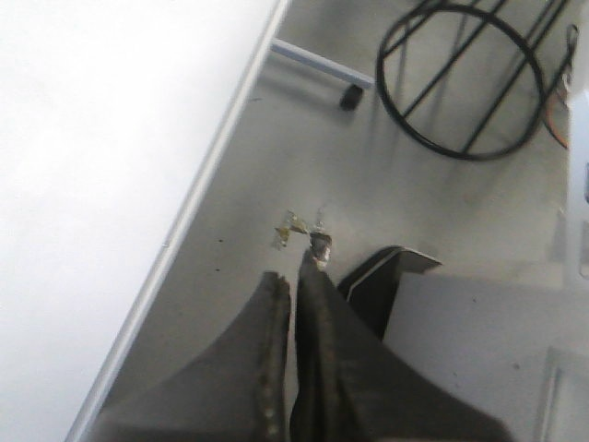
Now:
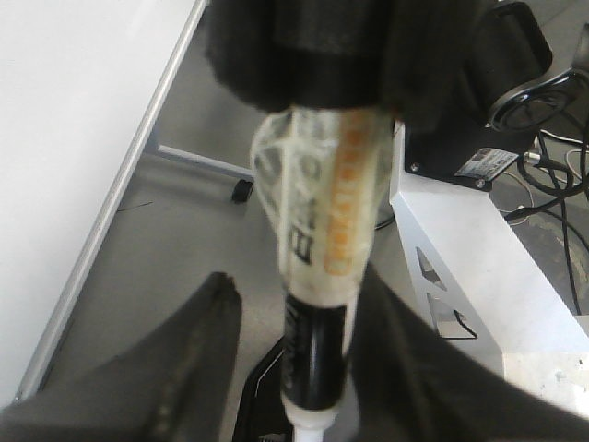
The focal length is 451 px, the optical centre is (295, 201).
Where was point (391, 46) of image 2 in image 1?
moved
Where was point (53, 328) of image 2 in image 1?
[198, 188]
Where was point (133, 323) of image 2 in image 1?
[235, 213]
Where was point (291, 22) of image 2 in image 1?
moved
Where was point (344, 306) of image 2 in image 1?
moved
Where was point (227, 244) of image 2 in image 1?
[331, 151]
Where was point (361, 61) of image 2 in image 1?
moved
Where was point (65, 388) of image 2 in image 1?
on the gripper
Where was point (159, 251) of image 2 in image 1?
[265, 149]
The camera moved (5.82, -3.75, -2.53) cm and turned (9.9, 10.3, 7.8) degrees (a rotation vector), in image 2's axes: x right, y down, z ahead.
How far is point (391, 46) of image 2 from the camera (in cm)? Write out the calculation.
In image 1: it moved, so can't triangulate
Depth ~ 6.6 cm
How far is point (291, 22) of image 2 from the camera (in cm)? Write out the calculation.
In image 1: it moved, so can't triangulate
Depth ~ 6.9 cm
